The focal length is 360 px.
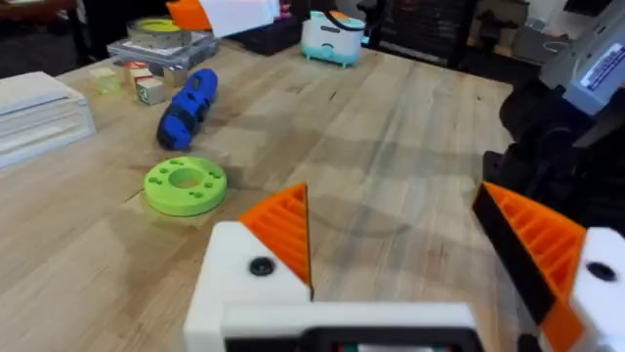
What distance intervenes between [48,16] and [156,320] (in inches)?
148.18

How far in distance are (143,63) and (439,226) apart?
0.57 m

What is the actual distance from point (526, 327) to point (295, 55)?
69.7cm

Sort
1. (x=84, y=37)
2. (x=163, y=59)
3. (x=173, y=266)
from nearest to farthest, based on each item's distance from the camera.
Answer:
1. (x=173, y=266)
2. (x=163, y=59)
3. (x=84, y=37)

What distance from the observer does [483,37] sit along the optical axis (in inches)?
68.36

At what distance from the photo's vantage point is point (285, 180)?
454 millimetres

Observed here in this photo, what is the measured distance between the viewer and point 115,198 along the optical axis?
0.39 meters

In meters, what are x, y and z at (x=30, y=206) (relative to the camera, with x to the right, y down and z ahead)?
(-0.287, 0.028, 0.365)

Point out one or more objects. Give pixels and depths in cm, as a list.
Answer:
- blue screwdriver (188, 106): 49.5 cm

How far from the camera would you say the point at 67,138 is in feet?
1.48

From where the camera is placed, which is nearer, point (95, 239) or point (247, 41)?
point (95, 239)

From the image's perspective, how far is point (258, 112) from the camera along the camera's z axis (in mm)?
586

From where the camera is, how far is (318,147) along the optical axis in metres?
0.53

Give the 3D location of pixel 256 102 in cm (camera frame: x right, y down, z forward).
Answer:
(-9.2, -13.3, 61.4)

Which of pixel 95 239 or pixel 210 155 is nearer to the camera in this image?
pixel 95 239

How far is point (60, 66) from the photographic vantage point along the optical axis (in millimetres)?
2494

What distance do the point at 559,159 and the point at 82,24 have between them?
112.35 inches

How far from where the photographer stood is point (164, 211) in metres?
0.38
